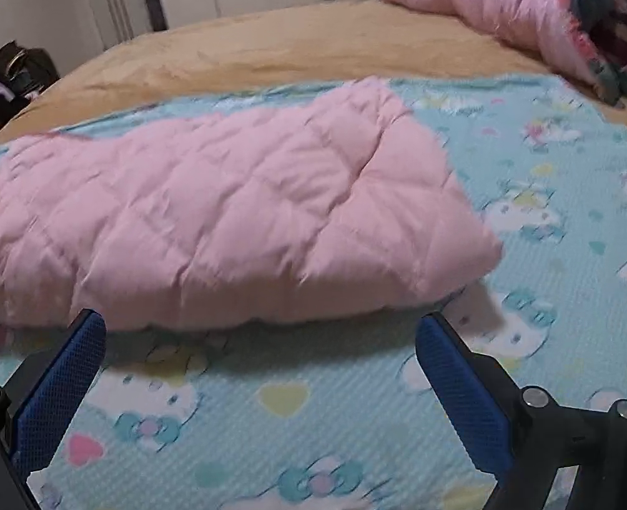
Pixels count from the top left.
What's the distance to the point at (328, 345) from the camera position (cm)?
27.6 cm

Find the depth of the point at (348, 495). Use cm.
19.8 cm

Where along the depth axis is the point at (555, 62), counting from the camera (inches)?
25.1 in

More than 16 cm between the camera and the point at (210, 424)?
Yep

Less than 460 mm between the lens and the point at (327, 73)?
Nope

